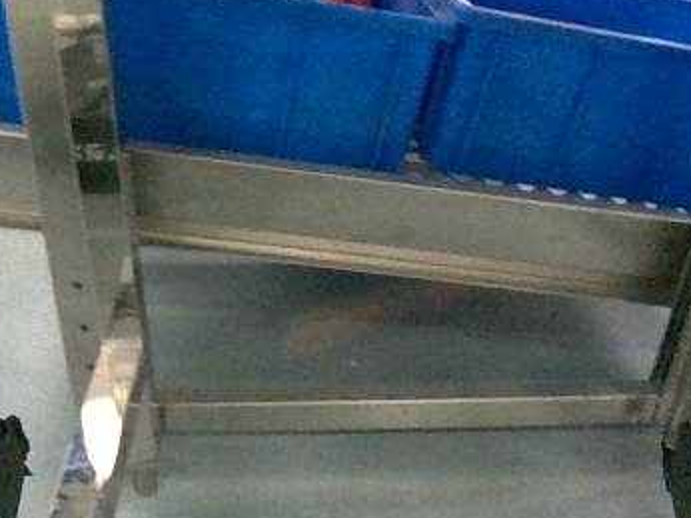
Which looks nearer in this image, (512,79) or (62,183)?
(62,183)

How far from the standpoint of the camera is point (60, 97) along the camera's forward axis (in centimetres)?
64.5

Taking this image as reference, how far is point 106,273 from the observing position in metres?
0.677

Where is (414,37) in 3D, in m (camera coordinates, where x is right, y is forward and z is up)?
(0.063, 0.756, 0.208)

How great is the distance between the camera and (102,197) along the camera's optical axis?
25.16 inches

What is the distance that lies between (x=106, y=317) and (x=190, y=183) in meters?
0.151

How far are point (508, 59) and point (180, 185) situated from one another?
0.340m

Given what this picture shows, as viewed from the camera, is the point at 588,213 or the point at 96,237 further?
the point at 588,213

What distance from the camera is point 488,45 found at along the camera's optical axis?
0.777m

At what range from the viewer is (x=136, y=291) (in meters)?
0.695

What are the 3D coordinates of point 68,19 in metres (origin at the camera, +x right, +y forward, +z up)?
(-0.202, 0.562, 0.175)

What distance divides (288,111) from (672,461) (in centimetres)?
70.3

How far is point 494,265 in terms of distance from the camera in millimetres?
851

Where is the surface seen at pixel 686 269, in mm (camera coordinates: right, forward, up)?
(344, 843, -10)

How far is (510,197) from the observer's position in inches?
32.14

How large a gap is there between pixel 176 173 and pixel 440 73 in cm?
28.6

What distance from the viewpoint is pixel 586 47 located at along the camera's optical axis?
0.789 m

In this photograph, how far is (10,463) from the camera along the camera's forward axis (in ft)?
0.311

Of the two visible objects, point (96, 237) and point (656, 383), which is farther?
point (656, 383)

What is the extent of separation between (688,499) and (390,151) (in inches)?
29.06

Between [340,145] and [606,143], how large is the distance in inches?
11.02
